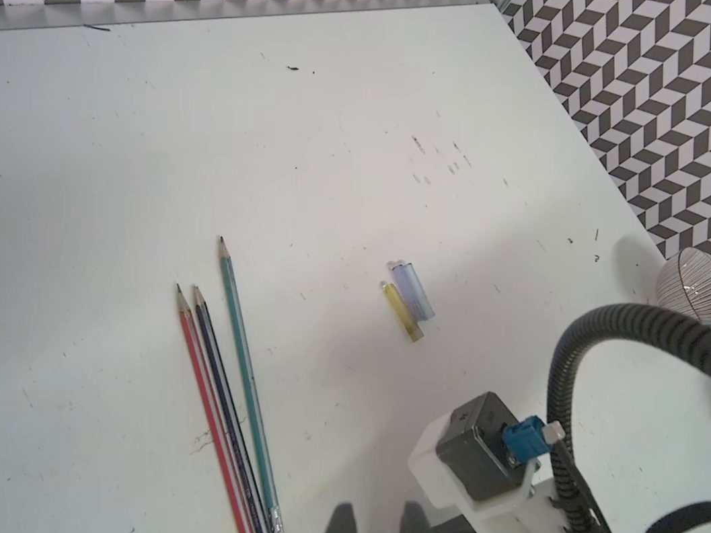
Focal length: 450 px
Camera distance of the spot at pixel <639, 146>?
65.0 centimeters

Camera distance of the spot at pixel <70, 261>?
27.4 centimeters

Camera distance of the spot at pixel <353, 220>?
39.2 centimeters

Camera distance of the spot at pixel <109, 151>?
31.5 centimeters

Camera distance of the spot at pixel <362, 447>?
31.3 centimeters

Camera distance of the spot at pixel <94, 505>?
23.4 centimeters

